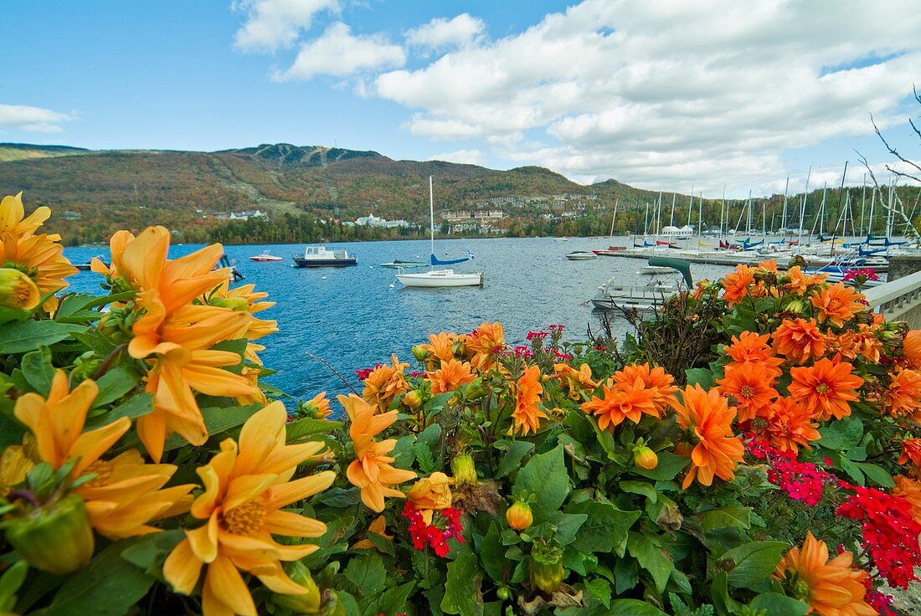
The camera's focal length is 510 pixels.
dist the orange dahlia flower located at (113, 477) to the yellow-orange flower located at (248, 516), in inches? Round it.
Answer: 3in
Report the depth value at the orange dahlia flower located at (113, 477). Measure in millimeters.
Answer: 273mm
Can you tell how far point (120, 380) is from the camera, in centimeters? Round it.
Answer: 27cm
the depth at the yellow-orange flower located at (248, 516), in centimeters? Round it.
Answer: 27cm
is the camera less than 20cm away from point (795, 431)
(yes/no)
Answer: No
